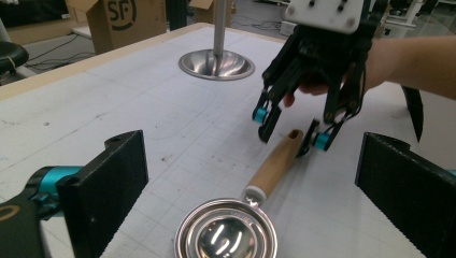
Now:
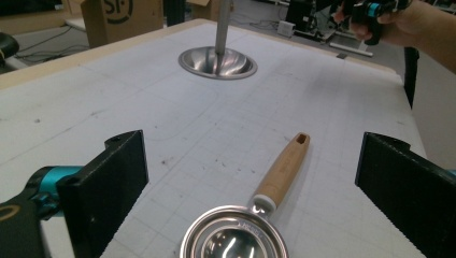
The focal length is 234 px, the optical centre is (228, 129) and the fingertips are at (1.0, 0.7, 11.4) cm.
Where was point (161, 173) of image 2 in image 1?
[161, 169]
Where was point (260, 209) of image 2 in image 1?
[251, 200]
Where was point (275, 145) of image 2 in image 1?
[270, 141]
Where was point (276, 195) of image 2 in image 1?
[266, 185]
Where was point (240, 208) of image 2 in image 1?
[233, 199]
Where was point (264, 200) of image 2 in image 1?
[254, 191]
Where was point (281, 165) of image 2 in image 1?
[272, 158]
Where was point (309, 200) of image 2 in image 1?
[300, 191]
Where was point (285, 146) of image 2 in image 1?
[279, 142]
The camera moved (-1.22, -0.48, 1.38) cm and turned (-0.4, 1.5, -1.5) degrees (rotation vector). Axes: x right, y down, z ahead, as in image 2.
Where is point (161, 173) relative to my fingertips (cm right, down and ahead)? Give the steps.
Match in image 1: (161, 169)
Lens distortion: small
Without the rotation = (161, 169) rotated by (0.4, -1.5, 1.5) degrees = (153, 166)
Shift in x = 153 - 161 = -8 px, too small to triangulate
Estimated depth ≈ 21.9 cm
Right of the camera = (x - centre x) · depth / focal length = (161 - 228) · 21.9 / 234 = -6.3 cm
Down from the camera = (y - centre y) · depth / focal length = (173 - 129) · 21.9 / 234 = 4.1 cm
Offset = (right, down, depth) - fingertips = (-6.3, 4.1, 21.9) - (1.0, 0.7, 11.4) = (-7.3, 3.4, 10.5) cm
Between the fingers? no
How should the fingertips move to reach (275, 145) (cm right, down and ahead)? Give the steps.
Match in image 1: (270, 141)
Lens distortion: small
Without the rotation = (270, 141) rotated by (0.4, -1.5, 1.5) degrees = (263, 140)
Shift in x = 263 - 275 = -12 px
Pixels from centre = 263 - 228 = 35 px
Depth = (focal length · move right - pixels from centre · move ahead) / shift = (234 · (-1.22) - 35 · 1.38) / (-12) = (-285.48 - 48.3) / (-12) = -333.78 / (-12) = 27.8 cm
Right of the camera ≈ 5.7 cm
Down from the camera ≈ 2.0 cm
Offset = (right, down, depth) - fingertips = (5.7, 2.0, 27.8) - (1.0, 0.7, 11.4) = (4.7, 1.3, 16.4) cm
Between the fingers? no
